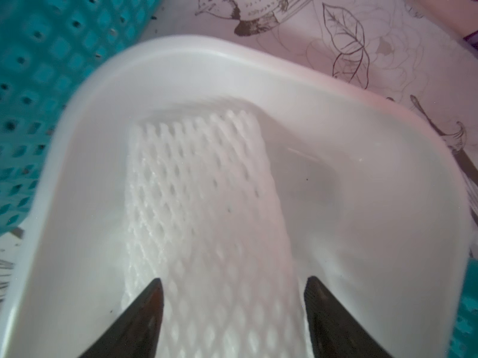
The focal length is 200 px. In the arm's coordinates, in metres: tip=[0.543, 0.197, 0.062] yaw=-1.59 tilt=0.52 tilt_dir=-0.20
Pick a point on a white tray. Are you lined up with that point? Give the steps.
White tray: at (262, 61)
Going straight down, the gripper lands at: (229, 259)
Gap right in the picture: about 0.007 m
Gap up in the picture: about 0.090 m
Picture right, in the arm's axes = (cos(yaw), sin(yaw)) = (cos(-1.59), sin(-1.59)) = (-0.019, -1.000)
Picture up, in the arm's axes = (-sin(yaw), cos(yaw)) = (1.000, -0.019)
Move = gap right * picture right + gap up * picture up = 0.007 * (-0.019, -1.000) + 0.090 * (1.000, -0.019) = (0.090, -0.009) m
Goal = tip + move = (0.543, 0.197) + (0.090, -0.009) = (0.633, 0.188) m
Distance to move = sqrt(0.090^2 + (-0.009)^2) = 0.090 m
Lined up (within 0.02 m)? 0.090 >= 0.02, so no
